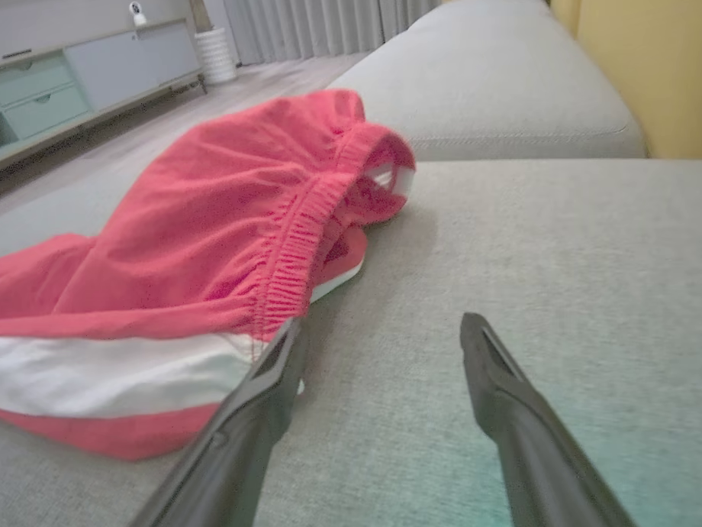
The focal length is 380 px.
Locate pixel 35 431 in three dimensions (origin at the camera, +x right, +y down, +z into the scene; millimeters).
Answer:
(-133, 70, 157)

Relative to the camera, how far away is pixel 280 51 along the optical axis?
12.040ft

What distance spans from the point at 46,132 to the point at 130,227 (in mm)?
2431

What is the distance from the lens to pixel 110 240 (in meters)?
0.175

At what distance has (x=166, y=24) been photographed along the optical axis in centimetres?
265.3

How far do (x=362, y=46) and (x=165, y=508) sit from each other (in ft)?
12.821

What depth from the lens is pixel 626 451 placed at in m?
0.109

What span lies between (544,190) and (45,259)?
0.304 m

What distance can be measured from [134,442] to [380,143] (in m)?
0.184

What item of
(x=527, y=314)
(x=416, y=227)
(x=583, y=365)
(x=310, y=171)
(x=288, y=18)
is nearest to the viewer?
(x=583, y=365)

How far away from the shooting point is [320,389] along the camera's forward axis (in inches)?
6.00

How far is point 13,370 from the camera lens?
16.0 cm

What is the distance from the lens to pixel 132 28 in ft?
7.894

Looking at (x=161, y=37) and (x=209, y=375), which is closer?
(x=209, y=375)

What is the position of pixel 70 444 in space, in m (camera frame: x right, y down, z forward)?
(-0.121, 0.078, 0.160)

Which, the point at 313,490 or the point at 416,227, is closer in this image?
the point at 313,490

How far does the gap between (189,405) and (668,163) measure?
0.354 metres

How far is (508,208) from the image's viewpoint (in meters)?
0.238

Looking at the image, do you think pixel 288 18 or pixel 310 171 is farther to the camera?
pixel 288 18

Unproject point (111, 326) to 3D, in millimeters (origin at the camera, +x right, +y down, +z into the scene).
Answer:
(-95, 25, 154)

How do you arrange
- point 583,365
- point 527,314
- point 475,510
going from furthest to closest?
point 527,314
point 583,365
point 475,510

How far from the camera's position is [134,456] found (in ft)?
0.479

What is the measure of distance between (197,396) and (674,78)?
1.966 ft
